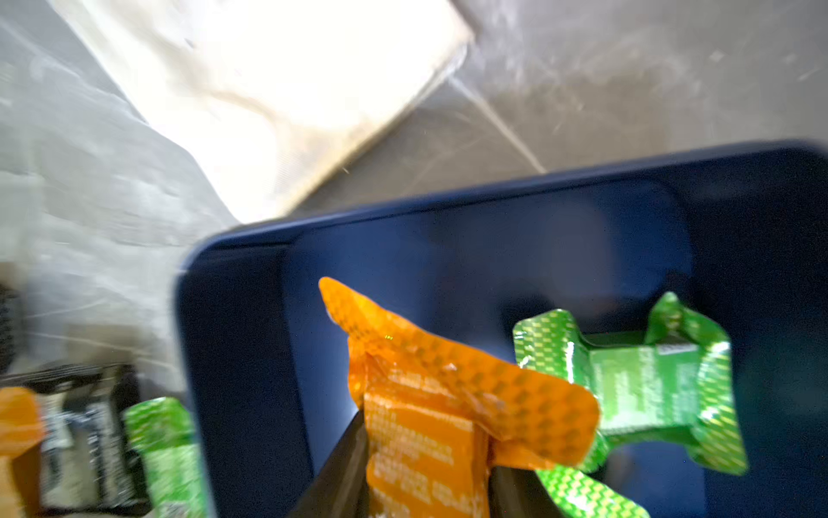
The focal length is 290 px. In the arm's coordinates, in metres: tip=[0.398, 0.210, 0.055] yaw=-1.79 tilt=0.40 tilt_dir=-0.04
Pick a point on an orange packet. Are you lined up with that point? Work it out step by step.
Orange packet: pixel (461, 412)
Going straight down, the gripper lands at: (421, 426)
Offset right in the picture ~ 0.011 m
Offset up in the picture ~ 0.022 m
Picture right, in the arm's axes = (cos(yaw), sin(yaw)) = (cos(-1.79), sin(-1.79)) = (-0.217, -0.976)
Picture up, in the arm's axes = (-sin(yaw), cos(yaw)) = (0.976, -0.217)
Move = offset right * picture right + offset up * picture up = 0.011 * (-0.217, -0.976) + 0.022 * (0.976, -0.217) = (0.019, -0.016) m
New position = tip + move = (0.398, 0.210) + (0.019, -0.016) = (0.417, 0.194) m
Distance to move = sqrt(0.019**2 + (-0.016)**2) = 0.025 m
Lined up (within 0.02 m)? 0.025 >= 0.02, so no
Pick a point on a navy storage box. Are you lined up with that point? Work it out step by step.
Navy storage box: pixel (708, 223)
Going straight down, the gripper lands at: (421, 426)
Offset right in the picture ~ 0.113 m
Offset up in the picture ~ 0.064 m
Picture right, in the arm's axes = (cos(yaw), sin(yaw)) = (cos(-1.79), sin(-1.79)) = (-0.217, -0.976)
Picture up, in the arm's axes = (-sin(yaw), cos(yaw)) = (0.976, -0.217)
Move = offset right * picture right + offset up * picture up = 0.113 * (-0.217, -0.976) + 0.064 * (0.976, -0.217) = (0.038, -0.124) m
New position = tip + move = (0.398, 0.210) + (0.038, -0.124) = (0.436, 0.086) m
Distance to move = sqrt(0.038**2 + (-0.124)**2) = 0.130 m
Lined up (within 0.02 m)? 0.130 >= 0.02, so no
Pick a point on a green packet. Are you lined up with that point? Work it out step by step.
Green packet: pixel (657, 376)
Going straight down, the gripper lands at: (421, 426)
Offset right in the picture ~ 0.092 m
Offset up in the picture ~ 0.007 m
Picture right, in the arm's axes = (cos(yaw), sin(yaw)) = (cos(-1.79), sin(-1.79)) = (-0.217, -0.976)
Picture up, in the arm's axes = (-sin(yaw), cos(yaw)) = (0.976, -0.217)
Move = offset right * picture right + offset up * picture up = 0.092 * (-0.217, -0.976) + 0.007 * (0.976, -0.217) = (-0.013, -0.091) m
New position = tip + move = (0.398, 0.210) + (-0.013, -0.091) = (0.385, 0.119) m
Distance to move = sqrt((-0.013)**2 + (-0.091)**2) = 0.092 m
Lined up (within 0.02 m)? 0.092 >= 0.02, so no
